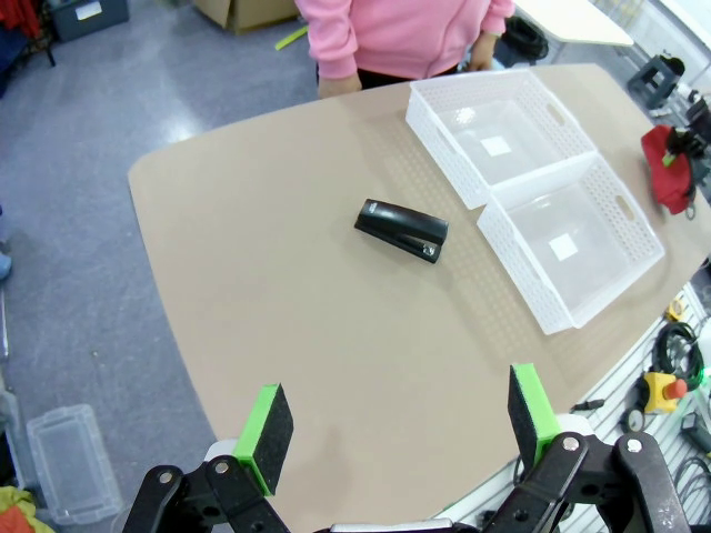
Looking at this photo, what's the depth of pixel (x=37, y=289)? Roughly is fine.

About 1.3 m.

Compared to pixel (x=146, y=297), how much farther from the lens is pixel (x=214, y=22)? Roughly is fine.

About 0.7 m.

Which of pixel (x=442, y=161) and pixel (x=81, y=191) is at the front, depth-wise?

Pixel (x=442, y=161).

Please report the distance between the lens and pixel (x=62, y=270). Roughly is fine.

About 1.3 m.

